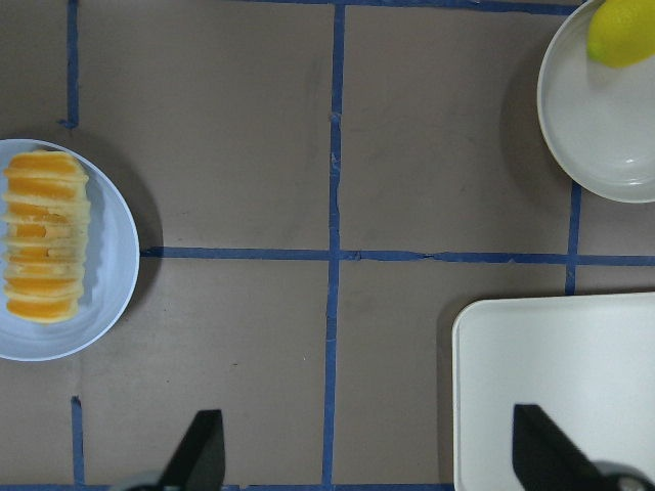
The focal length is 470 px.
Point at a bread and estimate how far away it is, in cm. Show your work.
Pixel: (46, 217)
Edge pixels: (46, 151), (46, 323)
Size in pixels = 323 − 151 = 172 px
True size ≈ 15.0 cm
Distance from the camera = focal length × true size / size in pixels = 470 × 15.0 / 172 = 41.0 cm
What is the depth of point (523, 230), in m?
0.468
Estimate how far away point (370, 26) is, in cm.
44.3
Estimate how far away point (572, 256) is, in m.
0.473
